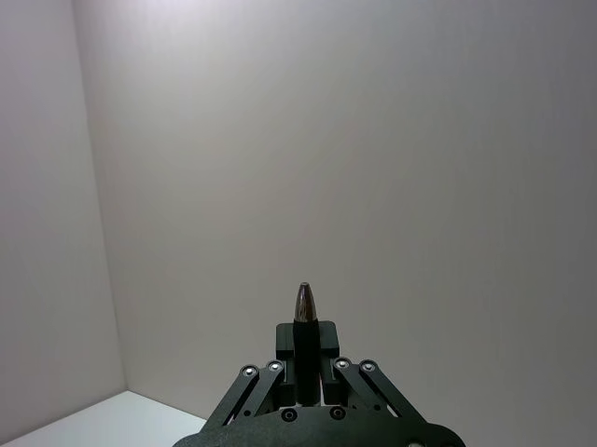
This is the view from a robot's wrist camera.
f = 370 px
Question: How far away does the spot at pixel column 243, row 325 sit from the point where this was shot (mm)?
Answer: about 593 mm

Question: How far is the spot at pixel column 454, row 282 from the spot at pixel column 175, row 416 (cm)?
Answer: about 59.9 cm

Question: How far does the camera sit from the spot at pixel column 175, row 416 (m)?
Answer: about 0.703 m

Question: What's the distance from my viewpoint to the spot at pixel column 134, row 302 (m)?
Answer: about 0.806 m

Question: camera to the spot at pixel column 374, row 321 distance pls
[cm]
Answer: about 44.3 cm

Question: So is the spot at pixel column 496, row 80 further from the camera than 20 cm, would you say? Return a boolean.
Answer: true

